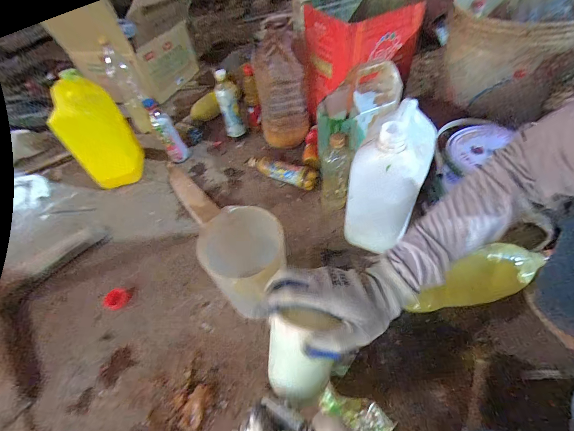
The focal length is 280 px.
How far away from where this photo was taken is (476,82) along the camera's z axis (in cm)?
66.2

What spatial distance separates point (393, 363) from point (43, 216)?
100.2cm

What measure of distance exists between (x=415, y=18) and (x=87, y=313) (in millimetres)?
999

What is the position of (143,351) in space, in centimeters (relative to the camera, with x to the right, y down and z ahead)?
(-28.1, 26.7, 54.0)

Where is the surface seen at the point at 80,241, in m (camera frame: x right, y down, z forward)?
(-0.541, 0.067, 0.723)

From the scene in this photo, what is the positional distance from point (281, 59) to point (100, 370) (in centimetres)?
82.5

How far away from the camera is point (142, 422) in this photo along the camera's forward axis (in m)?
0.464

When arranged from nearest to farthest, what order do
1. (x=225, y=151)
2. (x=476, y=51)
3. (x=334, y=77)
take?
1. (x=476, y=51)
2. (x=334, y=77)
3. (x=225, y=151)

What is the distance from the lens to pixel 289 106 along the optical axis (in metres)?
0.791

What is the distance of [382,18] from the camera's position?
2.043 ft

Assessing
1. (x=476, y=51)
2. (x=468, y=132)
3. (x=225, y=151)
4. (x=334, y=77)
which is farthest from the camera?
(x=225, y=151)

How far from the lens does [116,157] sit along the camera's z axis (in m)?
0.799

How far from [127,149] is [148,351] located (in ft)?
1.917

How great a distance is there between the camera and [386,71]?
0.626 meters

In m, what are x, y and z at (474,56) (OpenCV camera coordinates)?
(0.432, -0.366, 0.633)

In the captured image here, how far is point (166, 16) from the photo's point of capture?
3.402 feet

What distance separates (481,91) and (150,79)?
120.8cm

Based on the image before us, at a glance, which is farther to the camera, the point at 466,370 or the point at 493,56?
the point at 493,56

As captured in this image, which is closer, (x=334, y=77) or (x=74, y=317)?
(x=74, y=317)

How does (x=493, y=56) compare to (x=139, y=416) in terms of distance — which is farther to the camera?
(x=493, y=56)

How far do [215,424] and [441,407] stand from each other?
366mm

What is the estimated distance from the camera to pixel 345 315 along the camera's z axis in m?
0.285

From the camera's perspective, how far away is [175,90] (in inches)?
49.64
